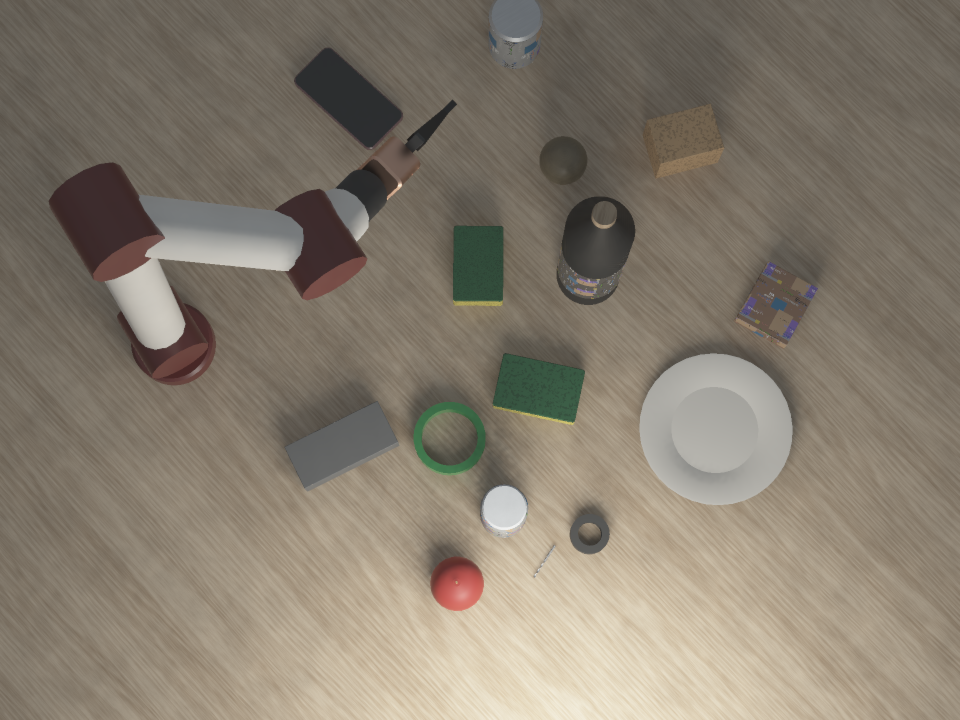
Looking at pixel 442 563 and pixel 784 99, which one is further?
pixel 784 99

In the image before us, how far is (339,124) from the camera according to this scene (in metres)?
2.327

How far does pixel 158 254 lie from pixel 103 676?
28.29 inches

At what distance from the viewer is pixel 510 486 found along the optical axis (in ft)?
6.976

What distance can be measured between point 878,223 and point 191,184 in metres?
0.959

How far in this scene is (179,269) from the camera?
7.531ft

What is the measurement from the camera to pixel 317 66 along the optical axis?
2341mm

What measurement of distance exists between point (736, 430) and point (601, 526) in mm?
228

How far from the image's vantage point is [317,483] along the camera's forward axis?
87.12 inches

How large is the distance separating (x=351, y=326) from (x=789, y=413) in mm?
608

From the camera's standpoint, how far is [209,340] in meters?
2.241

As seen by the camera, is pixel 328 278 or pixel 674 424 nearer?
pixel 328 278

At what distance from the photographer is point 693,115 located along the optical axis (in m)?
2.265

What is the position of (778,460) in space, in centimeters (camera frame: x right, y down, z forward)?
(40.2, 13.5, 223.3)

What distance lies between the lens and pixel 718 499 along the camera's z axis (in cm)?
222.3

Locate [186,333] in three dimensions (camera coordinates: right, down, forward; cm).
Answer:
(-38.0, -3.4, 214.6)

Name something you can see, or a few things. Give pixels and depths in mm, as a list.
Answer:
- jar (503, 510): 2120 mm
- bottle (594, 249): 2038 mm
